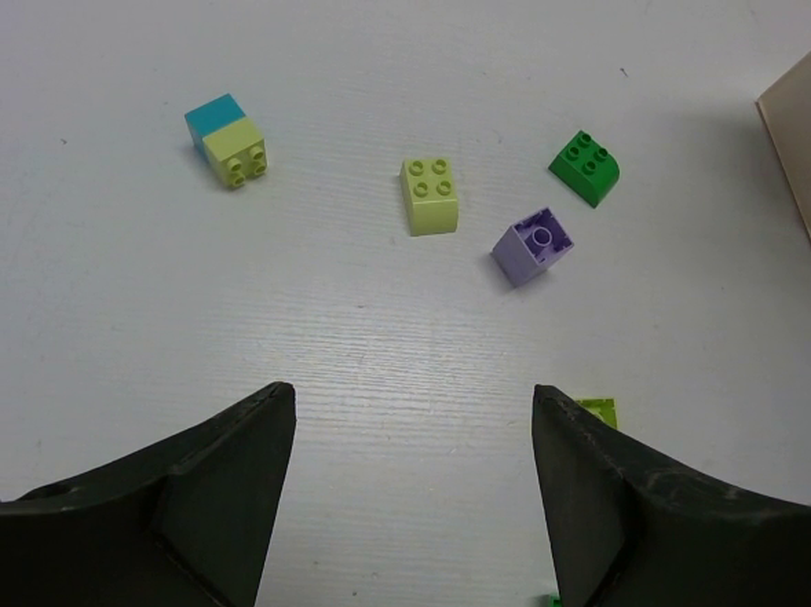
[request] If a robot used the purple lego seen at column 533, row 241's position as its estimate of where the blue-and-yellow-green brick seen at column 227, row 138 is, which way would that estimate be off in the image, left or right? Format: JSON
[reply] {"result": "right"}
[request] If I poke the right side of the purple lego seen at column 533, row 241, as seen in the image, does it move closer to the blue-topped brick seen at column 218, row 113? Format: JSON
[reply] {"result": "yes"}
